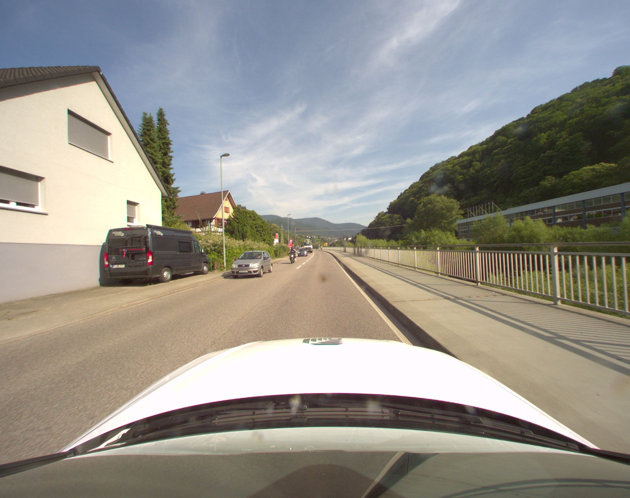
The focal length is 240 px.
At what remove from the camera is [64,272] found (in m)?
9.07

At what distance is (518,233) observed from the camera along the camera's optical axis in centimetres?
3747

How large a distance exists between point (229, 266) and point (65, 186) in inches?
392

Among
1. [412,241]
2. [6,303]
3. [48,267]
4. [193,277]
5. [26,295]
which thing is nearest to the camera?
[6,303]

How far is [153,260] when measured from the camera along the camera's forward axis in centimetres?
1029

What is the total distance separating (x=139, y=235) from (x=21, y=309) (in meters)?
4.10

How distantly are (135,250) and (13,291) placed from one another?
3.26m

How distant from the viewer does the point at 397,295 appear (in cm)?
642

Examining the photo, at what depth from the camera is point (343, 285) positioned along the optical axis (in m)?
9.45

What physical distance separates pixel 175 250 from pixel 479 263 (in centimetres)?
1248

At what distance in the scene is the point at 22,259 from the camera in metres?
7.81

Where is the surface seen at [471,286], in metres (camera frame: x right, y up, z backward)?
(4.53, -1.07, -6.88)

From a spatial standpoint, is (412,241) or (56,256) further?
(412,241)

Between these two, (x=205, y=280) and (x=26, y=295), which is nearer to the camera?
(x=26, y=295)

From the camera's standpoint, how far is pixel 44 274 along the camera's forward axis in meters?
8.43

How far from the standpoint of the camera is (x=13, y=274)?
755 centimetres

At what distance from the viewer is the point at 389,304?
5804mm

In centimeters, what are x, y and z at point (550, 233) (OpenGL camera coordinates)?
(3495, 218, -3498)

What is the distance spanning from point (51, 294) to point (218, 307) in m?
7.04

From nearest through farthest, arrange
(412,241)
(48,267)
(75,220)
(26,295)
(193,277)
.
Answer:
(26,295), (48,267), (75,220), (193,277), (412,241)

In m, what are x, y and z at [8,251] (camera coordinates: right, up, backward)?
(-9.30, -0.07, -7.49)

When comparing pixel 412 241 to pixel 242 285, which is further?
pixel 412 241

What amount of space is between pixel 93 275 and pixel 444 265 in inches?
558
